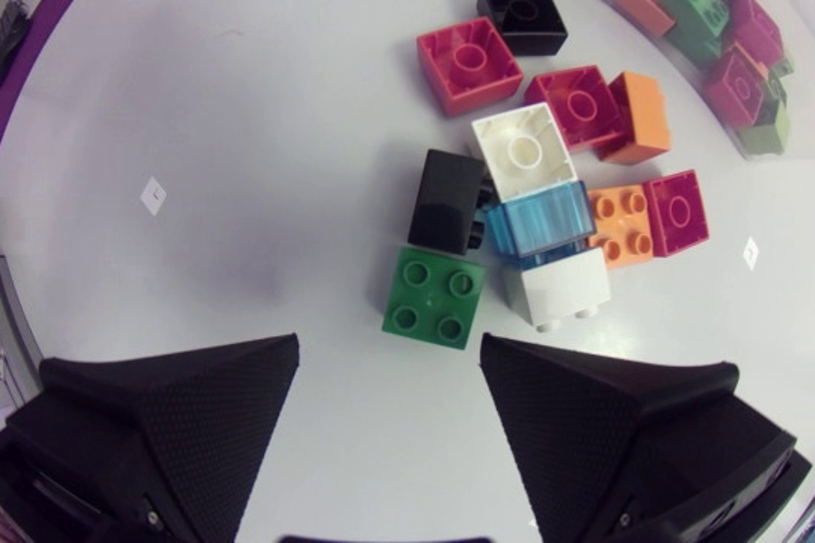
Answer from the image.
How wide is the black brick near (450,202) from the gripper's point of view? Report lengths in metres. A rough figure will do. 0.02 metres.
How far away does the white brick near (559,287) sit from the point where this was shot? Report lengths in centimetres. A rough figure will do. 10 centimetres.
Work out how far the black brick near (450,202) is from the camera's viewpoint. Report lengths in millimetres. 107 millimetres.
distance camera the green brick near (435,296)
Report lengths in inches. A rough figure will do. 5 inches.
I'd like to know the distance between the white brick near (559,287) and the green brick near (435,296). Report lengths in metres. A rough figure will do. 0.04 metres.
